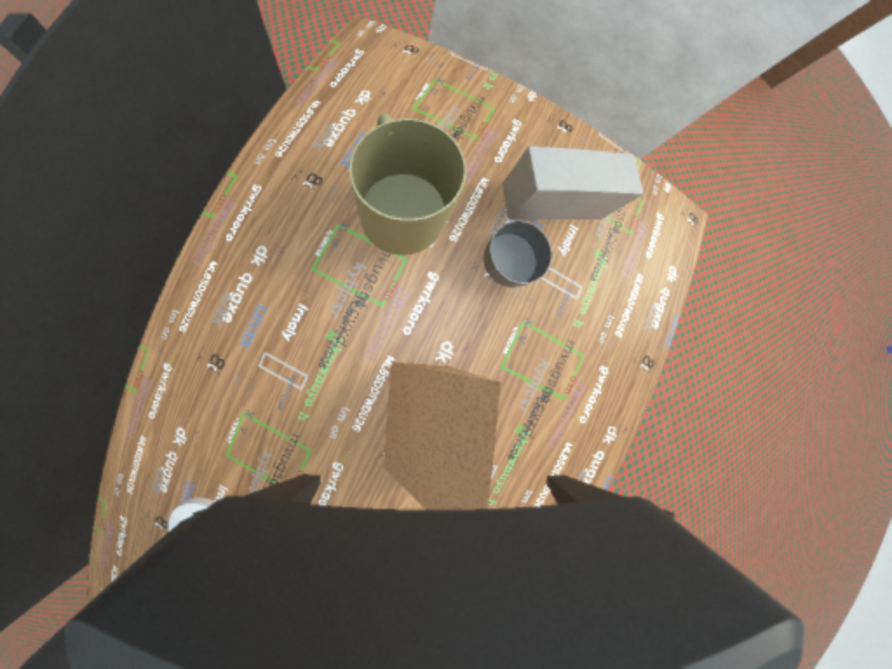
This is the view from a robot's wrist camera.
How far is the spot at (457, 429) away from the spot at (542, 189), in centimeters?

21

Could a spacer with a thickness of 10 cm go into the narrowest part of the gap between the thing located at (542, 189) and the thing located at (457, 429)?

Yes

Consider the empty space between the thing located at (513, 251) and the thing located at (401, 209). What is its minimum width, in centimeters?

4

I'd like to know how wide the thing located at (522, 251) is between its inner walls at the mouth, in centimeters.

6

